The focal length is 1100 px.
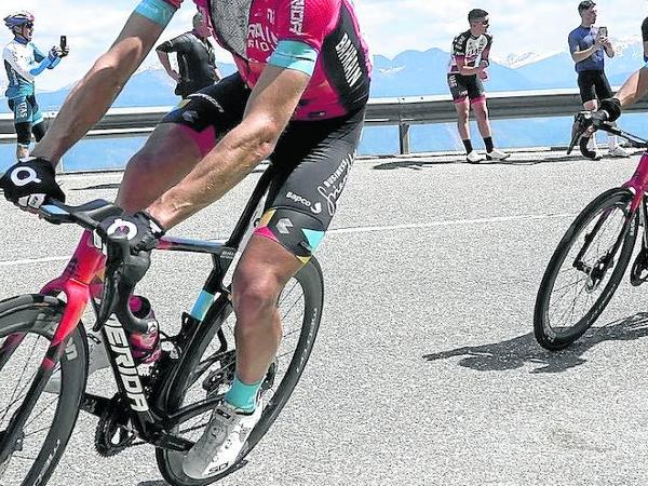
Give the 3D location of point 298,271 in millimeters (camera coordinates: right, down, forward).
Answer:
(-90, 102, 3987)

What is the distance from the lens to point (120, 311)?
11.4 feet

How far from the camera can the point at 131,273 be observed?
3070mm

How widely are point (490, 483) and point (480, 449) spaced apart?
35cm

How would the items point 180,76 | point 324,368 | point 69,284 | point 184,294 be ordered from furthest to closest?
1. point 180,76
2. point 184,294
3. point 324,368
4. point 69,284

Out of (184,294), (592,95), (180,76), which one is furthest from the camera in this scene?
(592,95)

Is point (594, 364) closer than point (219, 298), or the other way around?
point (219, 298)

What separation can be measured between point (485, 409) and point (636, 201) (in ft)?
6.20

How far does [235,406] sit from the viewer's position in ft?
13.0

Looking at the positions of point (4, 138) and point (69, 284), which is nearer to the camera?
point (69, 284)

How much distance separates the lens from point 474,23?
1576 cm

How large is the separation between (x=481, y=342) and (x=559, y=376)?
67 centimetres

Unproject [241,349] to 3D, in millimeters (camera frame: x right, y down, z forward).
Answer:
(-284, 365, 3857)

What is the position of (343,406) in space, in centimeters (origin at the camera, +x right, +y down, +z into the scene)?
(9, 74, 504)

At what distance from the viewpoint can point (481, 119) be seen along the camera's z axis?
16024 millimetres

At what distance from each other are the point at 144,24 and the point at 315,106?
699mm

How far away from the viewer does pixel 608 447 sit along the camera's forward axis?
455 cm

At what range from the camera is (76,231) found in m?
9.71

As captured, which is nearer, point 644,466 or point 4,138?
point 644,466

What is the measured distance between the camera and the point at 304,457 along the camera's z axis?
4.43 m

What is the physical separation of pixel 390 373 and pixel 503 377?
22.3 inches

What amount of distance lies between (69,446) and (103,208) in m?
1.73

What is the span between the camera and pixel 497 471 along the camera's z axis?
4.29 meters
